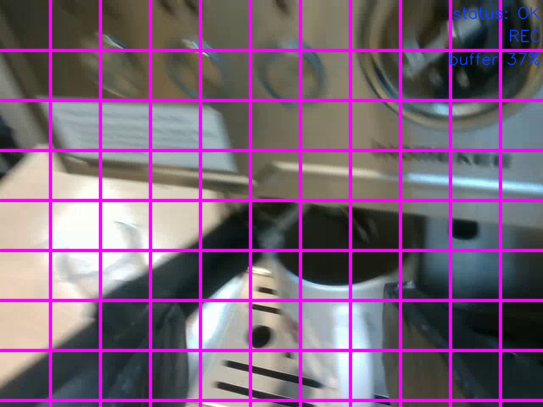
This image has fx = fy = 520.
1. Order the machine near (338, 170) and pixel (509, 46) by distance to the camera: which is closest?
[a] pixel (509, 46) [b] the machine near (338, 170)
a
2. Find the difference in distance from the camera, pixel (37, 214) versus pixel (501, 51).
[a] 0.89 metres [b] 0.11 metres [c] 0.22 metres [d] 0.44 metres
d
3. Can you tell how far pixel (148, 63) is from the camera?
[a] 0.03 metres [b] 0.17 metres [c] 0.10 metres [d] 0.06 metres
b
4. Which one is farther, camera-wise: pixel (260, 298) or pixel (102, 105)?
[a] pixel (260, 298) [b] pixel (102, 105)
a
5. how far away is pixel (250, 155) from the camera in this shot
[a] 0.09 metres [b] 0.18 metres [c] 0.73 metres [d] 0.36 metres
b
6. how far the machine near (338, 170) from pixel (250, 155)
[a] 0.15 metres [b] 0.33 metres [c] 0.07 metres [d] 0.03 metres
d
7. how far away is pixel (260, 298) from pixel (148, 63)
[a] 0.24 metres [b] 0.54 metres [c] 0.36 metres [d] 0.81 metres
a
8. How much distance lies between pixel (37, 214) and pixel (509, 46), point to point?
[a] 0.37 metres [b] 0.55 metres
b
